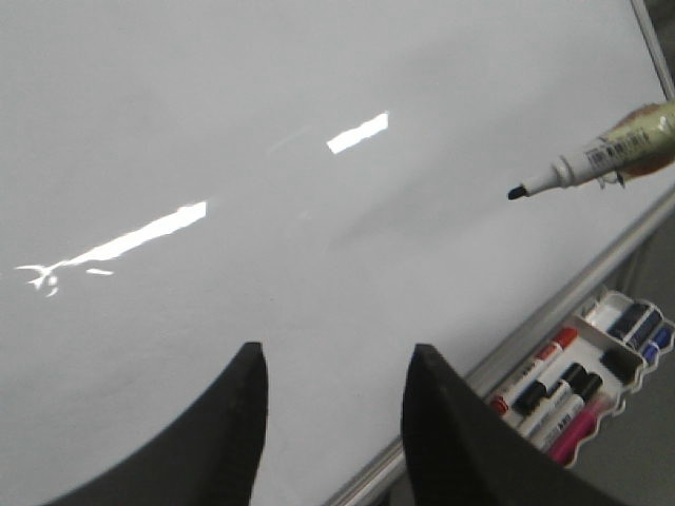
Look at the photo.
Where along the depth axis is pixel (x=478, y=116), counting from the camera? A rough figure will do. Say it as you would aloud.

Three hundred seventy-five millimetres.

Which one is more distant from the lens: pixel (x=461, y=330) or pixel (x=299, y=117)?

Pixel (x=461, y=330).

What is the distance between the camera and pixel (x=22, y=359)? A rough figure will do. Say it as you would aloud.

Two hundred fourteen millimetres.

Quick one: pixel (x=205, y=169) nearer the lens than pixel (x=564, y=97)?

Yes.

